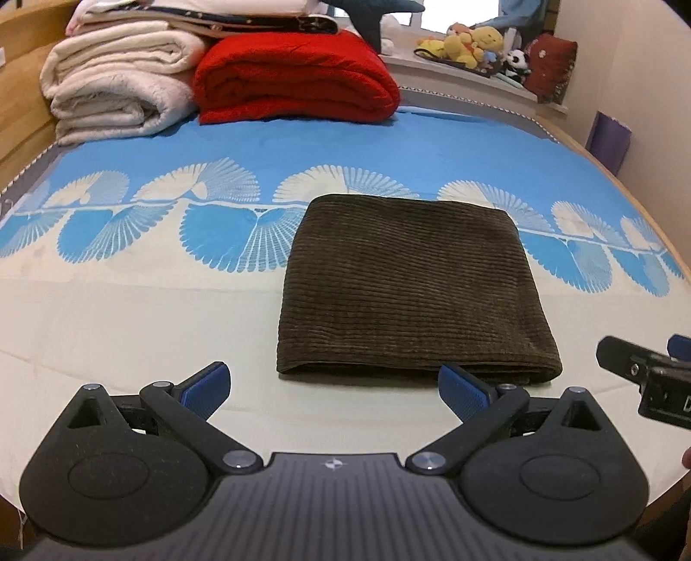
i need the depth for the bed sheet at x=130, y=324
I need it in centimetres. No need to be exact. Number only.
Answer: 35
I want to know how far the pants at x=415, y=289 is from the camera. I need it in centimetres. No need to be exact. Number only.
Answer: 36
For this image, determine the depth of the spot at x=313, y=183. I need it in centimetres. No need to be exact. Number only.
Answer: 59
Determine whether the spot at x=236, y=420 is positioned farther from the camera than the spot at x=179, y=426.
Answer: Yes
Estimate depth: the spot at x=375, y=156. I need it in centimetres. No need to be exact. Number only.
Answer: 69
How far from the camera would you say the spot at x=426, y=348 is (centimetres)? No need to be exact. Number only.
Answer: 31
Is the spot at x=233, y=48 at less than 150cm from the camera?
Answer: Yes
